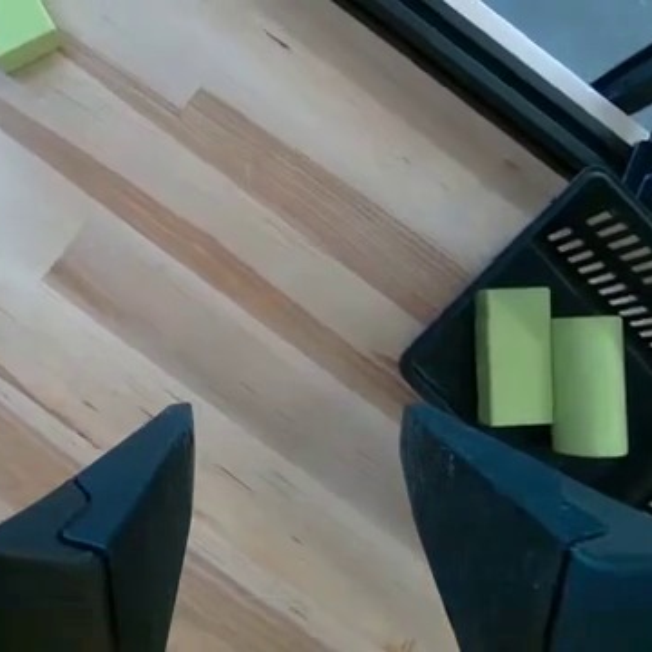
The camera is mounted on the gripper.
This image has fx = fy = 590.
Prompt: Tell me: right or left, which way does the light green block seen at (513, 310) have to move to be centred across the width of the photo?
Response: left

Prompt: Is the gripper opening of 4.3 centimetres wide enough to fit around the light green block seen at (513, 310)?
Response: Yep.

